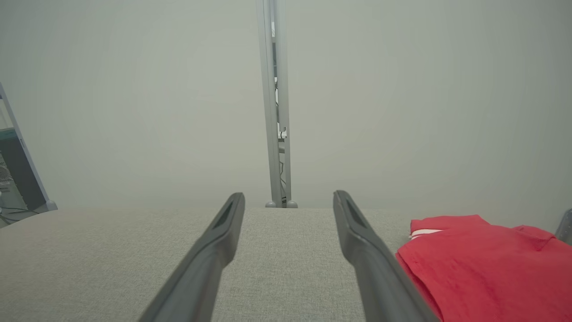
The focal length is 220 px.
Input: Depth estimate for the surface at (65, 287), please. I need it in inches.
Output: It's roughly 11.2 in from the lens.
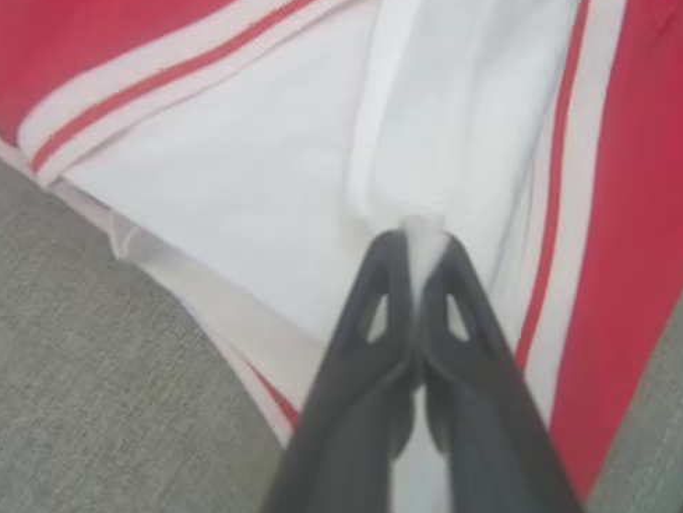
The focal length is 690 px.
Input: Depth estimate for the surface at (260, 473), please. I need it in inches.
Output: It's roughly 7.3 in from the lens.
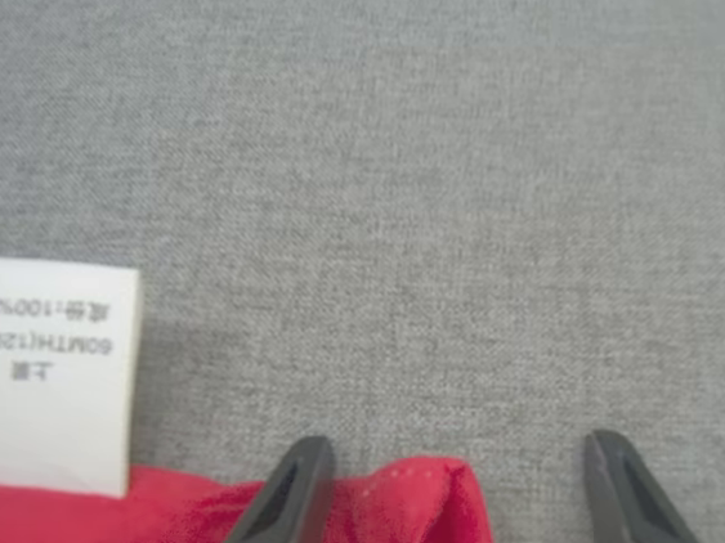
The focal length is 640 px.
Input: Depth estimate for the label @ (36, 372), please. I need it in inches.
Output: It's roughly 3.6 in from the lens.
